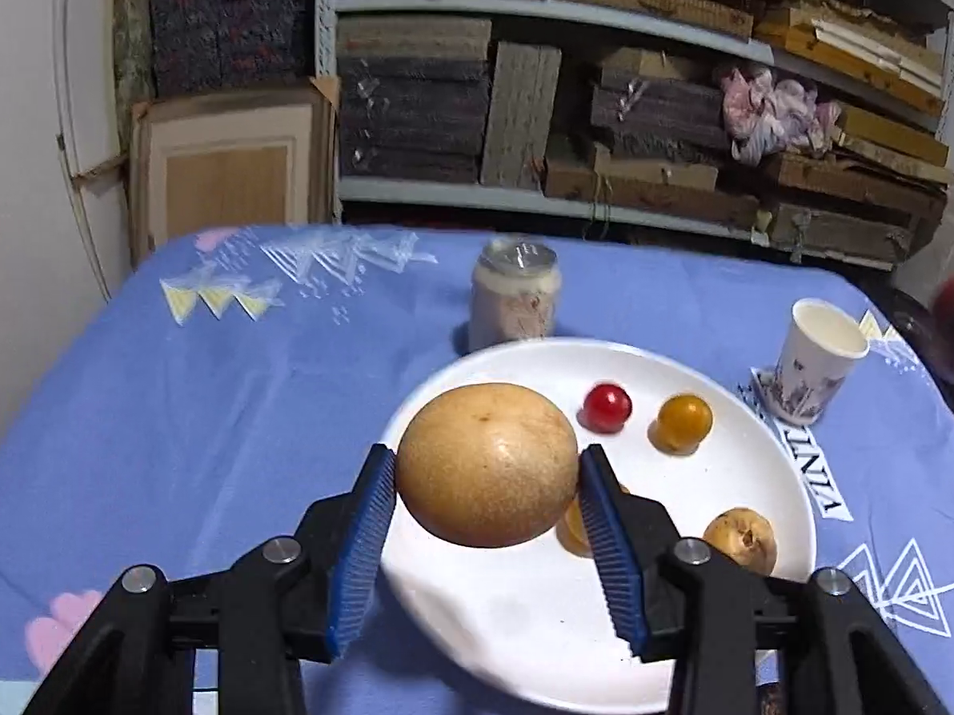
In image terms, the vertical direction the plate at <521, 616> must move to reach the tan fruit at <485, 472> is up.
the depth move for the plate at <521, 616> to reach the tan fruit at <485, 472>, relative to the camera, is closer
